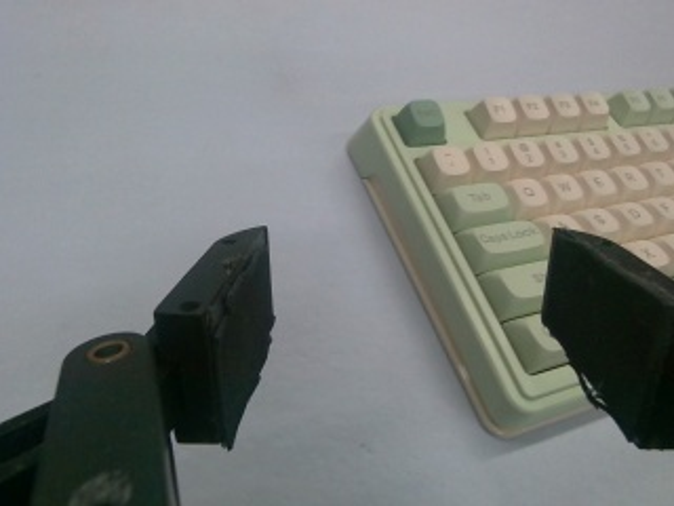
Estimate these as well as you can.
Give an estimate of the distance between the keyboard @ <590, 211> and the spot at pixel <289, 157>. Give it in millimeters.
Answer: 136 millimeters
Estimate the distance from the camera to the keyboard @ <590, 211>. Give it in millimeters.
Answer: 178 millimeters
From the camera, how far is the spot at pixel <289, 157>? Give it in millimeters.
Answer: 223 millimeters
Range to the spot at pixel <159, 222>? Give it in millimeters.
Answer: 187 millimeters
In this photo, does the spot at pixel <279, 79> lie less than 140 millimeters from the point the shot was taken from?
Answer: no
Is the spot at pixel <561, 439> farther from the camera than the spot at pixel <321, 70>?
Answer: no
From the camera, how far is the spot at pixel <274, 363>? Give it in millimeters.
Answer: 154 millimeters
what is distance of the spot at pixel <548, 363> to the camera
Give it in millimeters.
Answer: 139 millimeters
